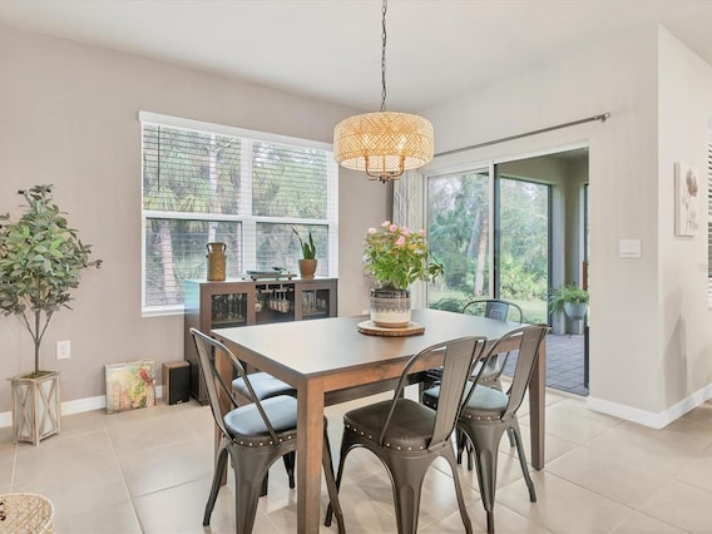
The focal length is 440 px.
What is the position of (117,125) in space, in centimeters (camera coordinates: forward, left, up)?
(340, 187, 111)

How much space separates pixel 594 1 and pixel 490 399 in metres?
2.57

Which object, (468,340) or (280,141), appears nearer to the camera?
(468,340)

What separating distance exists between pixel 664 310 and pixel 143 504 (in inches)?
138

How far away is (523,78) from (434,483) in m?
3.41

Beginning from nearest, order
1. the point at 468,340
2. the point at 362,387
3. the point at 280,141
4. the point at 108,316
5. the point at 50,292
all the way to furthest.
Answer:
1. the point at 468,340
2. the point at 362,387
3. the point at 50,292
4. the point at 108,316
5. the point at 280,141

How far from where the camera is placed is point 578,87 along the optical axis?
11.7 feet

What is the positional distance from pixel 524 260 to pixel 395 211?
1.48m

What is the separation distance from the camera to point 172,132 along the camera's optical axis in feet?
12.1

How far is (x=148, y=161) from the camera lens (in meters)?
3.60

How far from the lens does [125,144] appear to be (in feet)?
11.3

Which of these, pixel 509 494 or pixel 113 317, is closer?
pixel 509 494

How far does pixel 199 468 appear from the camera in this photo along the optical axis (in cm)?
245

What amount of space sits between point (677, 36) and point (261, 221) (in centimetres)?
359

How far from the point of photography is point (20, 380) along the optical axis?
2.73 meters

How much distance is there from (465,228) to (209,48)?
2976 millimetres

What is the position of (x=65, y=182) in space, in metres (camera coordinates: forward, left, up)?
(3.20, 2.15, 0.63)

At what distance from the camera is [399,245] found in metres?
2.15

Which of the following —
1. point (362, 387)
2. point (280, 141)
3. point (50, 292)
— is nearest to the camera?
point (362, 387)

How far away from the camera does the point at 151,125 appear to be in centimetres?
359

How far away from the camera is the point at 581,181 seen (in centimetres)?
522

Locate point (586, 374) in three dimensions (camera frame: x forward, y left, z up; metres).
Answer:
(4.00, -2.05, -0.96)

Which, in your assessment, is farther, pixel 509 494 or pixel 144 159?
pixel 144 159
